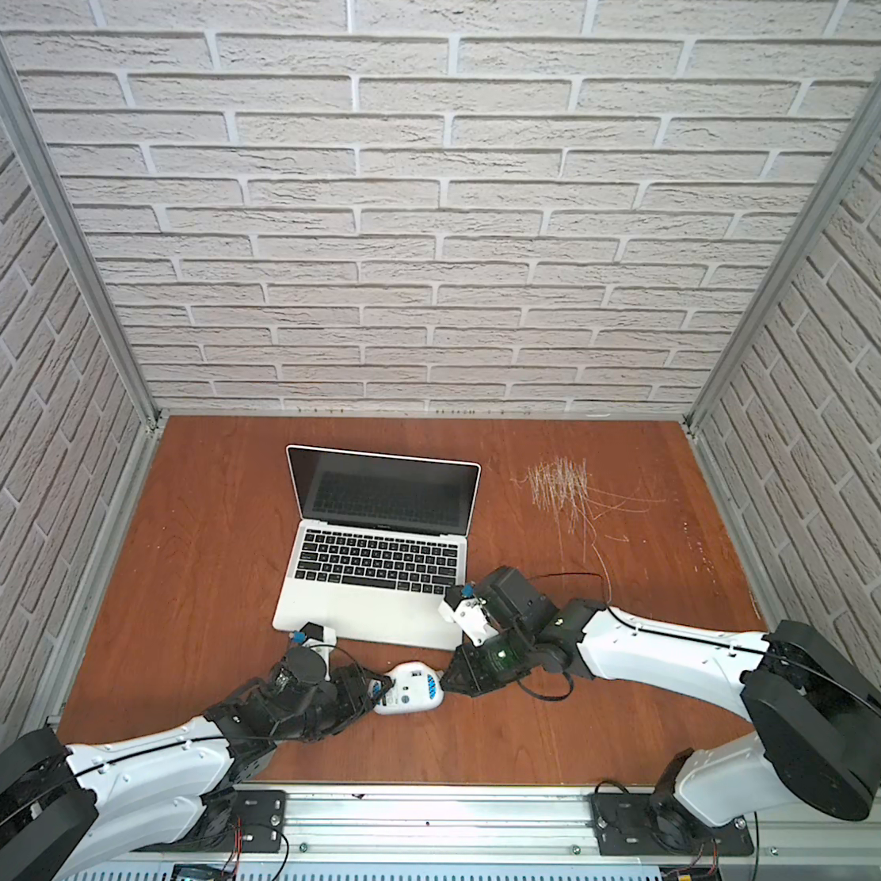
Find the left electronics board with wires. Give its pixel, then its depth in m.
(184, 879), 0.737 m
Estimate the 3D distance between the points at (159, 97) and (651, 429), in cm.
106.5
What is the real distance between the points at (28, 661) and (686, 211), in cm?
124.9
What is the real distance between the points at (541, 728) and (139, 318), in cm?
99.5
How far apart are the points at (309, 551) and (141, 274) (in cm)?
57.5
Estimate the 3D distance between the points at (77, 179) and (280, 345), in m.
0.416
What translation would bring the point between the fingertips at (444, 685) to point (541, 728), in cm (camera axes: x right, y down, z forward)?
14.1, 6.3, 0.2
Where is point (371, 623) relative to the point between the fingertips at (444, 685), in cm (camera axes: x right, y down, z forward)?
-11.0, -6.3, 10.4
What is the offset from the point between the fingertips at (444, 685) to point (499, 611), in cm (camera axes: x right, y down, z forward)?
5.7, -13.9, -12.5
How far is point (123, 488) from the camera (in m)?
1.159
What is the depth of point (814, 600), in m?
0.923
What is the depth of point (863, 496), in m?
0.822
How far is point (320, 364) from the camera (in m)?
1.172
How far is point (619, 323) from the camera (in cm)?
109.2
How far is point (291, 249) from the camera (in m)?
0.976
